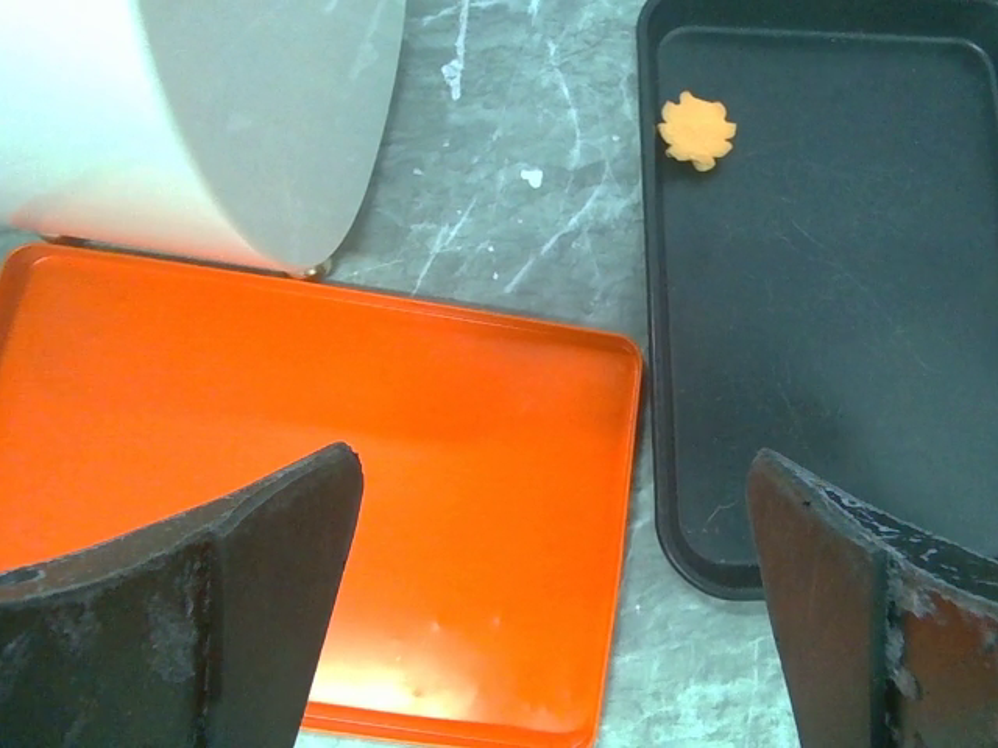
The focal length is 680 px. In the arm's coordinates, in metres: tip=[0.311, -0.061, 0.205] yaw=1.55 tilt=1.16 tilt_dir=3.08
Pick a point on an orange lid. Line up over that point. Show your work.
Orange lid: pixel (169, 374)
Where the gripper would land: (528, 517)
Offset right in the image ≈ -0.182 m
Offset up in the image ≈ 0.067 m
Image right, in the arm's axes = (cos(yaw), sin(yaw)) = (cos(1.55), sin(1.55)) = (0.021, 1.000)
Image up, in the arm's axes = (-sin(yaw), cos(yaw)) = (-1.000, 0.021)
Move = offset right × image right + offset up × image up = -0.182 × (0.021, 1.000) + 0.067 × (-1.000, 0.021) = (-0.071, -0.181) m
Goal = tip + move = (0.311, -0.061) + (-0.071, -0.181) = (0.240, -0.242) m
Distance to move = √((-0.071)² + (-0.181)²) = 0.194 m
Already lined up (within 0.02 m)? 0.194 ≥ 0.02, so no
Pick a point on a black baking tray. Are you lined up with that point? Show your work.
Black baking tray: pixel (844, 250)
Where the gripper would land: (528, 517)
Offset right in the image ≈ 0.173 m
Offset up in the image ≈ 0.152 m
Image right, in the arm's axes = (cos(yaw), sin(yaw)) = (cos(1.55), sin(1.55)) = (0.021, 1.000)
Image up, in the arm's axes = (-sin(yaw), cos(yaw)) = (-1.000, 0.021)
Move = offset right × image right + offset up × image up = 0.173 × (0.021, 1.000) + 0.152 × (-1.000, 0.021) = (-0.148, 0.176) m
Goal = tip + move = (0.311, -0.061) + (-0.148, 0.176) = (0.163, 0.115) m
Distance to move = √((-0.148)² + 0.176²) = 0.230 m
Lined up (within 0.02 m)? 0.230 ≥ 0.02, so no
